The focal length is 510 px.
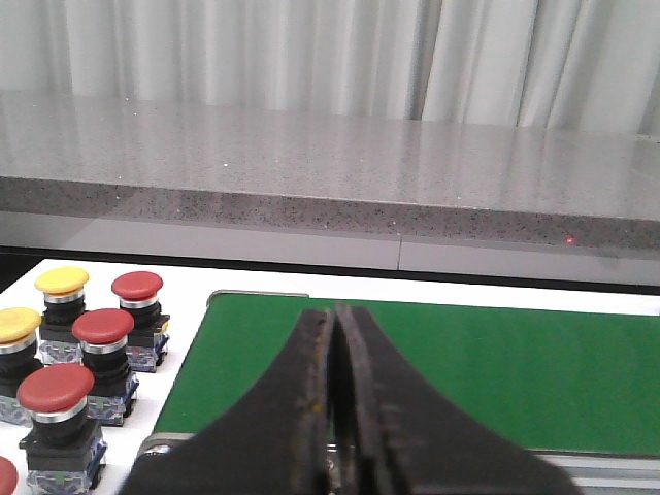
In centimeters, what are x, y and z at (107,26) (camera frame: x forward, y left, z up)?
(98.5, 42.8, 38.4)

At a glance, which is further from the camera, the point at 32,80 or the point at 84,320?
the point at 32,80

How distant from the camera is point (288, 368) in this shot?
84 millimetres

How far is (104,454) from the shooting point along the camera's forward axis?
339 millimetres

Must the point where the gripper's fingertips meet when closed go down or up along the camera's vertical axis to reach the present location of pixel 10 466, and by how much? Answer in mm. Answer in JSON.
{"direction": "down", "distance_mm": 79}

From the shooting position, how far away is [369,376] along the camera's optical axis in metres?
0.081

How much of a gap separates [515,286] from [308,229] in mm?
256

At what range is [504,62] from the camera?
1.009 m

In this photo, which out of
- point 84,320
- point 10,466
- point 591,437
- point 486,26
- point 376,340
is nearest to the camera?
point 376,340

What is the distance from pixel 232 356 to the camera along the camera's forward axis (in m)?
0.332

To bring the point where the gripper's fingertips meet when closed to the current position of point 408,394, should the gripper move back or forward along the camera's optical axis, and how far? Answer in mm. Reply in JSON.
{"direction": "back", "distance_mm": 41}

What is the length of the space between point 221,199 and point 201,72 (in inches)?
21.51

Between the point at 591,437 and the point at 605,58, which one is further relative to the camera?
the point at 605,58

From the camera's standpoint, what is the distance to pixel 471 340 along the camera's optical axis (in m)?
0.366

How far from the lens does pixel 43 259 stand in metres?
0.596

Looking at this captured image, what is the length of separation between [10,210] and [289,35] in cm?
60.9

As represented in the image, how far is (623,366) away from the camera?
349 mm

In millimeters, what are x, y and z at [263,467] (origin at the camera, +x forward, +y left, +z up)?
(55, 7, -26)

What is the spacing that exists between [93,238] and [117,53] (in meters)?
0.560

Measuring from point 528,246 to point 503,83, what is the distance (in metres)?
0.551

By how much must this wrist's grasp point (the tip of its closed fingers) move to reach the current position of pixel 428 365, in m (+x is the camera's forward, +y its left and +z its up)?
(0.220, -0.065, -0.059)

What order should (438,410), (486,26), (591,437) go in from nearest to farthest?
(438,410)
(591,437)
(486,26)

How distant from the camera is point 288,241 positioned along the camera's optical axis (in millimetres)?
590

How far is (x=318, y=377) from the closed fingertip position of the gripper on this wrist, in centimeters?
3.6

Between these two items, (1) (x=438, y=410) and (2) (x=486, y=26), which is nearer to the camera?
(1) (x=438, y=410)

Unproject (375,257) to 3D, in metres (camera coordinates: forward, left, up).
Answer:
(0.599, -0.053, -0.036)

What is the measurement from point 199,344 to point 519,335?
0.753 ft
